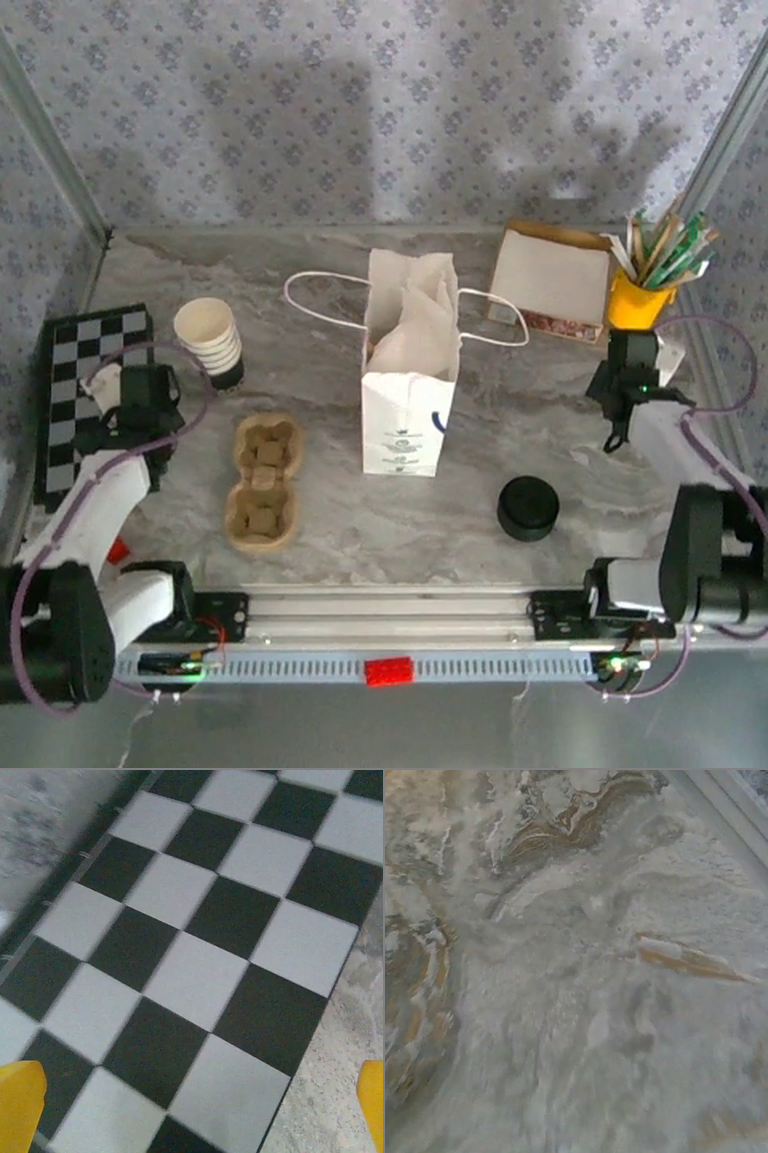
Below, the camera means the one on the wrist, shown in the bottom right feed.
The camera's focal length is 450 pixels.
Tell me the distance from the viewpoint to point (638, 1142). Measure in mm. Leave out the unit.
176
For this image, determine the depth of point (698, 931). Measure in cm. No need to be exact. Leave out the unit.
20
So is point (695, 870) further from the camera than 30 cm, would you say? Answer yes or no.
no
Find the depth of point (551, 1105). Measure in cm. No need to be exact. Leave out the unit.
17
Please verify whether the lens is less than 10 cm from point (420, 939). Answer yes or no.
no
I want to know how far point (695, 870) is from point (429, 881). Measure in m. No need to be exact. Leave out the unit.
0.12
